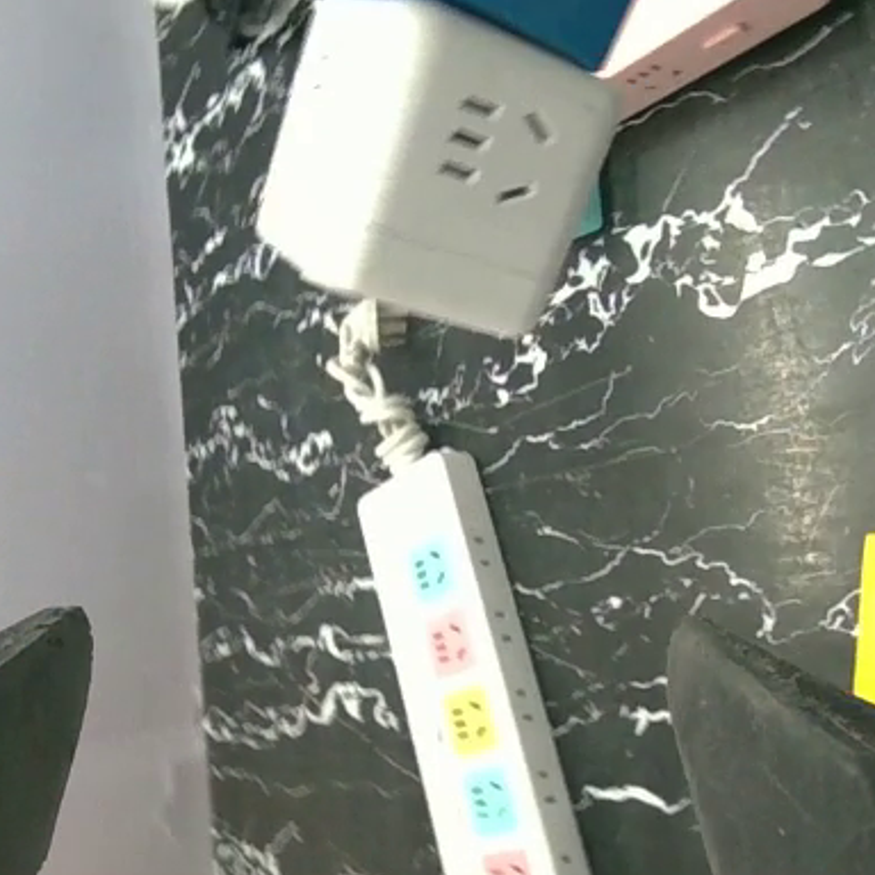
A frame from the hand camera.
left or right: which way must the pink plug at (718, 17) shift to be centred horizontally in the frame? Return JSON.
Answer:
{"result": "left"}
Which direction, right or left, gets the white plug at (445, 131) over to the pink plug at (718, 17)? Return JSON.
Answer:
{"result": "right"}
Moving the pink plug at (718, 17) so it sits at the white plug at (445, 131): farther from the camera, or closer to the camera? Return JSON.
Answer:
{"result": "closer"}
